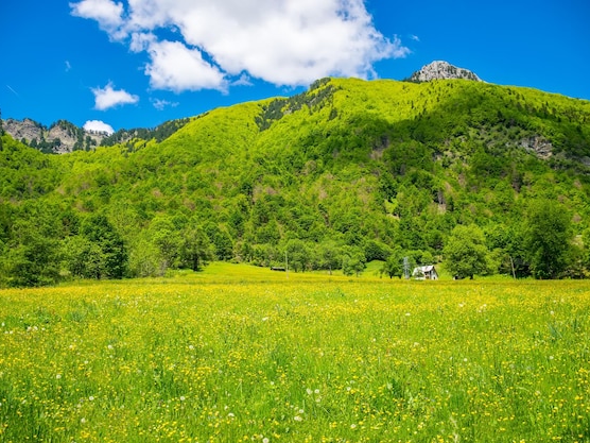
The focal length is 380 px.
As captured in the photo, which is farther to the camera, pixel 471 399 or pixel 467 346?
pixel 467 346

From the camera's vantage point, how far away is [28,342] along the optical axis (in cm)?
1030

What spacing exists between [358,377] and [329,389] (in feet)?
3.31

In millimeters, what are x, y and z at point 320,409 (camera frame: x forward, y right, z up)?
(6817, 468, -3398)

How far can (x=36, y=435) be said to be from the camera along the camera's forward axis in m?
5.71

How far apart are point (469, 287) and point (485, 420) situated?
29212 mm

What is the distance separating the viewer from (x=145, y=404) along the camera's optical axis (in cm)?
703

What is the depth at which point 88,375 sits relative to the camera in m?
8.10

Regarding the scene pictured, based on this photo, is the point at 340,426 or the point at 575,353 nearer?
the point at 340,426

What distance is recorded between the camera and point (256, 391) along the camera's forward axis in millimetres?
7681

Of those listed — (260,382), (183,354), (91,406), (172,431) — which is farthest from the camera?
(183,354)

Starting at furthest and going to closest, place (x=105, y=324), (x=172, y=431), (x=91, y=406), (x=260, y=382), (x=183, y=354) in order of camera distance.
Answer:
(x=105, y=324)
(x=183, y=354)
(x=260, y=382)
(x=91, y=406)
(x=172, y=431)

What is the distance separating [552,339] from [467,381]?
4.84 metres

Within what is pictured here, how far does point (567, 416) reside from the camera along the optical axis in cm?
615

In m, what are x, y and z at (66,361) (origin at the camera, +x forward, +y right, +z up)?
(8.99, -5.48, -3.36)

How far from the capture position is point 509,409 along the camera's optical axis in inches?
261

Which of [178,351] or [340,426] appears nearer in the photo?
[340,426]

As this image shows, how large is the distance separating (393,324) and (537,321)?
5.20m

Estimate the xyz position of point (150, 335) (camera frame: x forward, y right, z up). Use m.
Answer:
(12.10, -4.66, -3.67)

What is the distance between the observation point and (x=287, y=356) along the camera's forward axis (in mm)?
9713

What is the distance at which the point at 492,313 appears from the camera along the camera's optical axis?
15418 millimetres

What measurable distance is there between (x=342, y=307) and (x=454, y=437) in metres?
12.0

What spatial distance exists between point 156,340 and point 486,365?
9106 millimetres
